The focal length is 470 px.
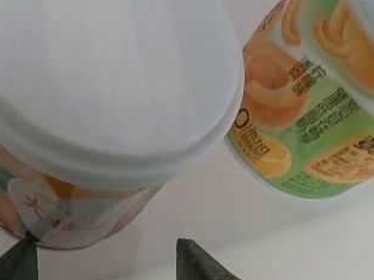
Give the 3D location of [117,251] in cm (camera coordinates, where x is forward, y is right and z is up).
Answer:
(15.8, -2.4, -3.9)

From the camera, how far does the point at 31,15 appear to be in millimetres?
89

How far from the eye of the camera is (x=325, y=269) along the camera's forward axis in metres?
0.187

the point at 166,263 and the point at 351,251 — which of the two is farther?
the point at 351,251

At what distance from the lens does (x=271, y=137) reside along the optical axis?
175mm

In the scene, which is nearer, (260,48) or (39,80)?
(39,80)

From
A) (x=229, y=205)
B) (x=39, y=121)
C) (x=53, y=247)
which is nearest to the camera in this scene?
(x=39, y=121)

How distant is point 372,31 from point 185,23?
0.053 metres

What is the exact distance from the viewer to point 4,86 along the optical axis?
80 mm

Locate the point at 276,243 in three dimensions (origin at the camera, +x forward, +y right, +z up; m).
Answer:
(0.184, 0.034, -0.040)

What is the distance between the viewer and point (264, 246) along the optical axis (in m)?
0.181

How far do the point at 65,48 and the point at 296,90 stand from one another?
0.091 metres

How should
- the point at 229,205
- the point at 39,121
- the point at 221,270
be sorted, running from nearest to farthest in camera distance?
the point at 39,121 < the point at 221,270 < the point at 229,205

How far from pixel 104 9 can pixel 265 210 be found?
0.382 feet

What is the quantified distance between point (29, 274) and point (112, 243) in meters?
0.039

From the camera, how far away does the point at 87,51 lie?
0.090 m

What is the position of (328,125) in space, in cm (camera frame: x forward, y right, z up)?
(15.8, 4.4, 0.4)

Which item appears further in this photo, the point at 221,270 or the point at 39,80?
the point at 221,270

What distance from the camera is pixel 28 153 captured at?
82 mm

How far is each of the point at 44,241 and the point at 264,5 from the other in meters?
0.155

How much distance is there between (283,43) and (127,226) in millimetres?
79

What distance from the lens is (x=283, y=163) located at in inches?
7.05

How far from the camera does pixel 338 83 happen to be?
5.83 inches
